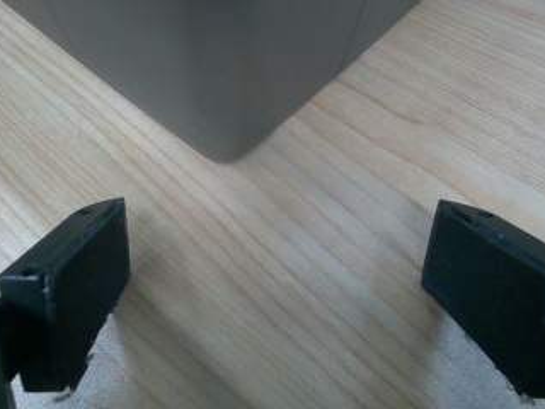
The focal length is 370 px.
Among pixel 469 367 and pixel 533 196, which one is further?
pixel 533 196

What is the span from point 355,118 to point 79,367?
0.139m

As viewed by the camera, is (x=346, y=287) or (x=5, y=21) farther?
(x=5, y=21)

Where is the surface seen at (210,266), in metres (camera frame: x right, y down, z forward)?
(-0.023, 0.022, 0.132)

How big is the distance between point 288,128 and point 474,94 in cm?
8.7

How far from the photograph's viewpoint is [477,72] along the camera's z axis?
0.181 m

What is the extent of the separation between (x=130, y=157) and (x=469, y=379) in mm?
145

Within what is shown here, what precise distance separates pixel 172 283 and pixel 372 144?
9.8cm

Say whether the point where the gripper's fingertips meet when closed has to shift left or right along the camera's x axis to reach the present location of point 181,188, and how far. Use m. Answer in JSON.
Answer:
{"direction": "left", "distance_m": 0.035}

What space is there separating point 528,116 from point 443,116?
0.120 ft

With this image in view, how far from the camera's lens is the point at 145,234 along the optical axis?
5.36 inches

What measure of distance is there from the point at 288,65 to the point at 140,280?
0.090 metres

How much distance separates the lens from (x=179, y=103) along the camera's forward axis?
0.417 ft

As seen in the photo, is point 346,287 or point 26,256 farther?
point 346,287

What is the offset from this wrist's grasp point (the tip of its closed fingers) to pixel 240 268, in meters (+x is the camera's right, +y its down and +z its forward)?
(-0.010, 0.016, 0.020)

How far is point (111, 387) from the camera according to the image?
0.113 m

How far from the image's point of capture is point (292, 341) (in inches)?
4.83

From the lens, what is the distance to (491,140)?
0.164 m

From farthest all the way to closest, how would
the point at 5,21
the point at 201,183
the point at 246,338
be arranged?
the point at 5,21
the point at 201,183
the point at 246,338

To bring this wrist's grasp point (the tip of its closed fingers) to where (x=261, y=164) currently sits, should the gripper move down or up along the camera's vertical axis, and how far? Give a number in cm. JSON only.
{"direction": "up", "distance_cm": 2.3}

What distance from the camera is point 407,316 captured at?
5.08 inches

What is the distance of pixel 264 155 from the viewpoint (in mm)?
154

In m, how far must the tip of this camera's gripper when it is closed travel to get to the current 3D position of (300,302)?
0.033

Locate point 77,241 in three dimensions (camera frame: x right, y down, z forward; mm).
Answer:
(-40, 8, 72)

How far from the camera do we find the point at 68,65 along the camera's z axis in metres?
0.170

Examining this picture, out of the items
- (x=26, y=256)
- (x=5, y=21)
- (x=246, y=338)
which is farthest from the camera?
(x=5, y=21)

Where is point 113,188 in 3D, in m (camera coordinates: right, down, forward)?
(-0.064, -0.007, 0.144)
